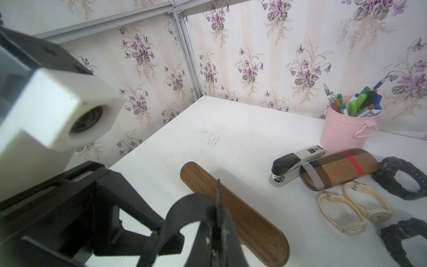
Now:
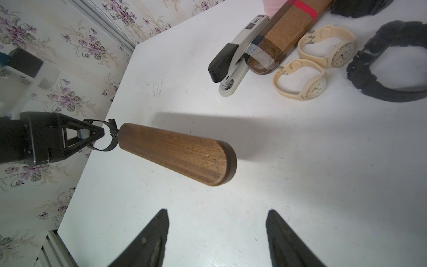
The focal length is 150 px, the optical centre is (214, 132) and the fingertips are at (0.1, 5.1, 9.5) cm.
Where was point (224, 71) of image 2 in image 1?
[284, 170]
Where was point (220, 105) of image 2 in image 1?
[267, 190]
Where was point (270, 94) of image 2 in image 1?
[312, 207]
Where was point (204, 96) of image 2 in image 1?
[254, 173]
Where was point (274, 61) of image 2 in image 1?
[324, 186]
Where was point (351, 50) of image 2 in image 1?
[386, 217]
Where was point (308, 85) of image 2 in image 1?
[350, 225]
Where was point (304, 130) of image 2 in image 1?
[337, 257]
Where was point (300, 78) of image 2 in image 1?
[340, 211]
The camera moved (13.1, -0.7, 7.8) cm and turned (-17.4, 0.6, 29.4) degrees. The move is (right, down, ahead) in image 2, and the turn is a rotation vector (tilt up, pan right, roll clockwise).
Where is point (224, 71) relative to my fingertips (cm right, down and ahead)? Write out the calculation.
Match in image 1: (284, 170)
Lens distortion: small
Without the rotation = (284, 170) rotated by (17.4, -0.6, -29.4) degrees = (281, 87)
Shift in x = 281 - 224 = 57 px
Pixels from centre = 281 - 214 = 67 px
Depth = (focal length * move right - pixels from centre * move ahead) / shift = (150 * 13.1 - 67 * 7.8) / 57 = (1965 - 522.6) / 57 = 1442.4 / 57 = 25.3 cm
Right of the camera: about 1.7 cm
Down from the camera: about -9.6 cm
From the fingertips = (right, down, depth) - fingertips = (1.7, -9.6, 25.3) - (0.1, 5.1, 9.5) = (1.6, -14.7, 15.8) cm
Between the fingers? no
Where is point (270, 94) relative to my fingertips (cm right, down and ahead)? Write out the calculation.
Match in image 1: (312, 207)
Lens distortion: small
Without the rotation = (312, 207) rotated by (17.4, -0.6, -29.4) degrees = (317, 106)
Shift in x = 317 - 270 = 47 px
Pixels from centre = 317 - 214 = 103 px
Depth = (focal length * move right - pixels from centre * move ahead) / shift = (150 * 13.1 - 103 * 7.8) / 47 = (1965 - 803.4) / 47 = 1161.6 / 47 = 24.7 cm
Right of the camera: about 9.1 cm
Down from the camera: about -5.8 cm
From the fingertips = (right, down, depth) - fingertips = (9.1, -5.8, 24.7) - (0.1, 5.1, 9.5) = (9.0, -10.9, 15.2) cm
Between the fingers? no
